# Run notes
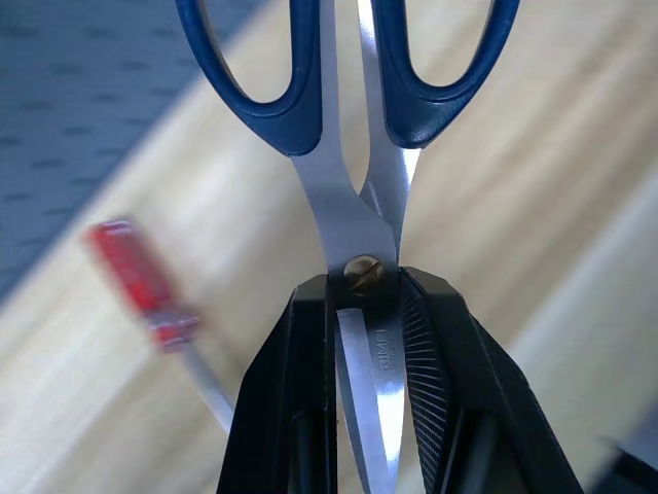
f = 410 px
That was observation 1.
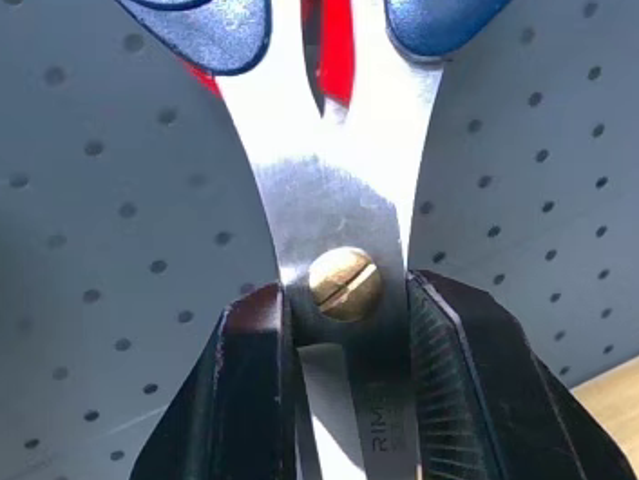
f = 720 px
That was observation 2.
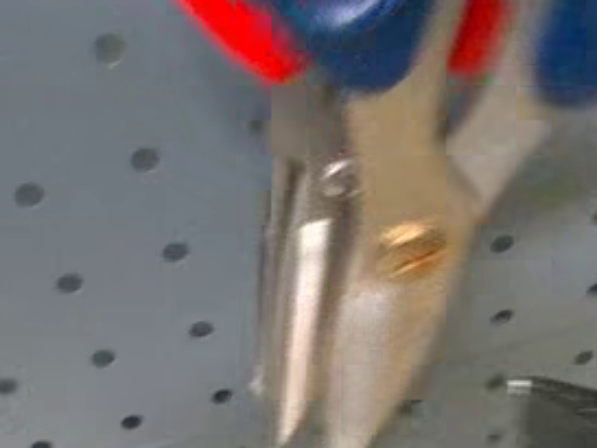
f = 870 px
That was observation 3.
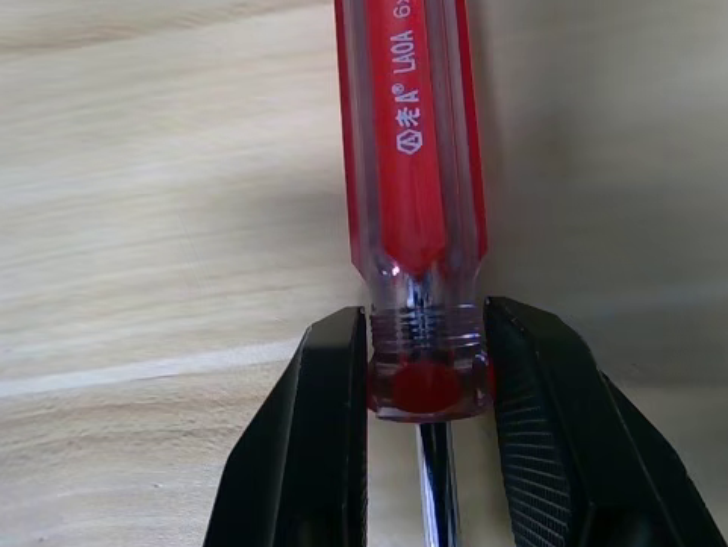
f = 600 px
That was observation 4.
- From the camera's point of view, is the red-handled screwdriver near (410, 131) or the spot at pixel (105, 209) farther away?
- The spot at pixel (105, 209)
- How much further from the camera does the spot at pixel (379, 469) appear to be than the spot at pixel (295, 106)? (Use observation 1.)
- ~27 millimeters
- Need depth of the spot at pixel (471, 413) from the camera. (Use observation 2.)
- ~71 millimeters
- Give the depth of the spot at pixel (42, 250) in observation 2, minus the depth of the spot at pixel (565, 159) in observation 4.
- 124 millimeters
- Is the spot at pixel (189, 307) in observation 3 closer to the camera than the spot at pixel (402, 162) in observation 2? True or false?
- False
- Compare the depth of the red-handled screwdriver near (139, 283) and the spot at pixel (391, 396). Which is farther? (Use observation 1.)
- The red-handled screwdriver near (139, 283)
